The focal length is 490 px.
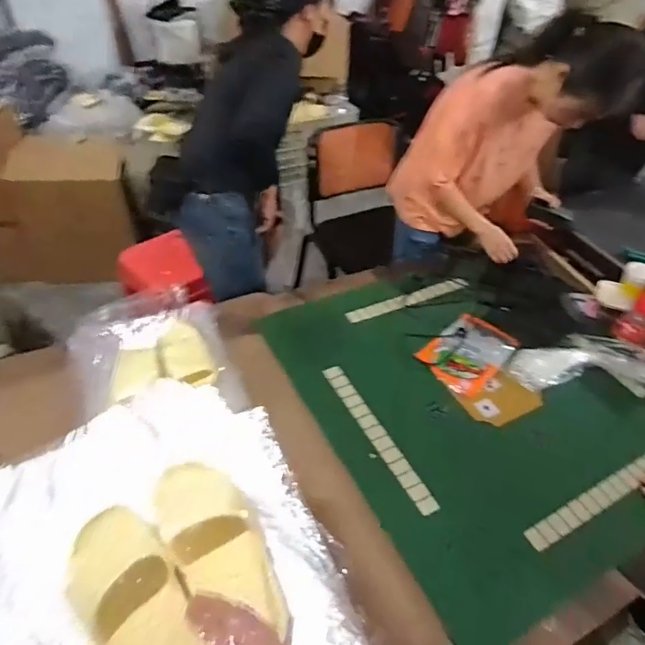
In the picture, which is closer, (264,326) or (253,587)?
(253,587)

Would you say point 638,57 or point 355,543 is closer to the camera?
point 355,543

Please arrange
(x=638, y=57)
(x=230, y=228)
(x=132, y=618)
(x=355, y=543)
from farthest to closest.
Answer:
(x=230, y=228)
(x=638, y=57)
(x=355, y=543)
(x=132, y=618)

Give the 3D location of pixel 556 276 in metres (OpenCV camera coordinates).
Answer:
(0.753, -0.149, 1.534)

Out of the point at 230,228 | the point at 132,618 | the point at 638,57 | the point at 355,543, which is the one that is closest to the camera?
the point at 132,618

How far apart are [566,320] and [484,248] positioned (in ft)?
1.014

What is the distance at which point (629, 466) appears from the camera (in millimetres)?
1055

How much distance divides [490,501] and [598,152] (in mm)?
1611

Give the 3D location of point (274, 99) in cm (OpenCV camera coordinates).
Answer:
(-12.7, -59.1, 130.0)

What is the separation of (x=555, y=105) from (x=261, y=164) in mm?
799

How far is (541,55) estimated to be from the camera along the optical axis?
1248 millimetres

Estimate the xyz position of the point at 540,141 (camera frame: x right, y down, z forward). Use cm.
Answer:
(64.6, -53.4, 141.9)

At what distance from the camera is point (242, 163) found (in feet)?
4.489

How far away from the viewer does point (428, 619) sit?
2.614ft

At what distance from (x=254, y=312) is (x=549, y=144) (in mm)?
1705

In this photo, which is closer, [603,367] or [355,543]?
[355,543]

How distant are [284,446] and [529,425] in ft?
2.079

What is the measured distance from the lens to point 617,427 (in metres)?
1.164

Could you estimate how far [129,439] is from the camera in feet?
2.211

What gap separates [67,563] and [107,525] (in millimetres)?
57

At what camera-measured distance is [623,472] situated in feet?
3.455

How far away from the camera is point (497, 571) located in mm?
1152

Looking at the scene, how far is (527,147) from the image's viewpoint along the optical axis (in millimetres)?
1421
